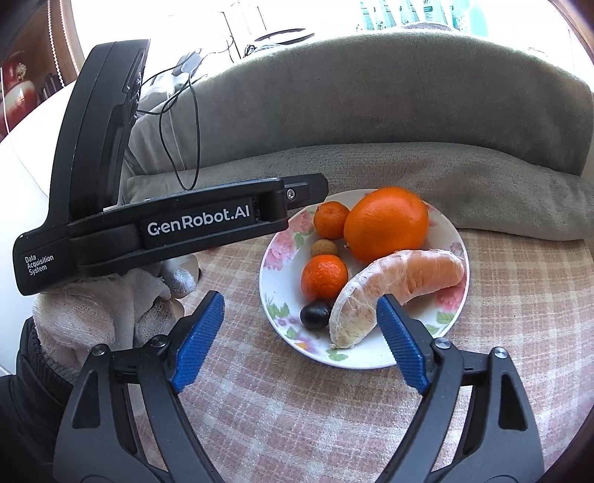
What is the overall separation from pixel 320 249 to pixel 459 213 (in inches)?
6.00

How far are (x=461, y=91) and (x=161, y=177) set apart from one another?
48.2 cm

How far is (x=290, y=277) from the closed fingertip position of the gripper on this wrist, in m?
0.075

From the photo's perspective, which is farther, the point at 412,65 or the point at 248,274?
the point at 248,274

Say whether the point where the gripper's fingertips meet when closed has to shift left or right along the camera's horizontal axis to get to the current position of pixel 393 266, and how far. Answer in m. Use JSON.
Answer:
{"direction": "right", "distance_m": 0.060}

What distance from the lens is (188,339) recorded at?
7.3 centimetres

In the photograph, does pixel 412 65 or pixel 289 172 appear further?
pixel 289 172

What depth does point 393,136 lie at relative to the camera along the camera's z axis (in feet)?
0.701

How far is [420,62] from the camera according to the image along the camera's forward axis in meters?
0.144

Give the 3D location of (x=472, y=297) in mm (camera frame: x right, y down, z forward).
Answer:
(152, 55, 152)

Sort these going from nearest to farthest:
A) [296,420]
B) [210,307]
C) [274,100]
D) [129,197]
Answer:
[210,307] < [296,420] < [274,100] < [129,197]

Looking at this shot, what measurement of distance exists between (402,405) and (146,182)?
0.529 meters

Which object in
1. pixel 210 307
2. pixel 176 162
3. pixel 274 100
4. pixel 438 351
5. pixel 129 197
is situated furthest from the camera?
pixel 129 197

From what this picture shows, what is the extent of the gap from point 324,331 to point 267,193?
12.0cm

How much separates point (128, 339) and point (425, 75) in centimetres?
29.5

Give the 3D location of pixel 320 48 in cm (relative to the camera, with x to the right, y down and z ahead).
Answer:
(2.1, -18.3, 17.0)

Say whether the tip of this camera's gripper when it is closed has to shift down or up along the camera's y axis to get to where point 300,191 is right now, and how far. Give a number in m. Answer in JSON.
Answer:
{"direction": "up", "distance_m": 0.059}

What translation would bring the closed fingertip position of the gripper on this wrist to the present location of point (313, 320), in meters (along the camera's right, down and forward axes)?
(0.009, 0.024, 0.024)

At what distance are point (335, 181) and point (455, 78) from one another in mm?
173

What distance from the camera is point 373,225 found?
6.58 inches

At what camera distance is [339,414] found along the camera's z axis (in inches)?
4.94

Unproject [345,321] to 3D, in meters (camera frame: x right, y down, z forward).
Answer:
(0.030, 0.057, 0.139)

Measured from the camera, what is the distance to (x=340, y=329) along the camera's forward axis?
0.455 ft

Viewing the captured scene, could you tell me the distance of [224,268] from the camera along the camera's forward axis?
262 mm

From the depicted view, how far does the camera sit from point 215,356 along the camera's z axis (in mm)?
184

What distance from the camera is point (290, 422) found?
0.128m

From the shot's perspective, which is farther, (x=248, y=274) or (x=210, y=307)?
(x=248, y=274)
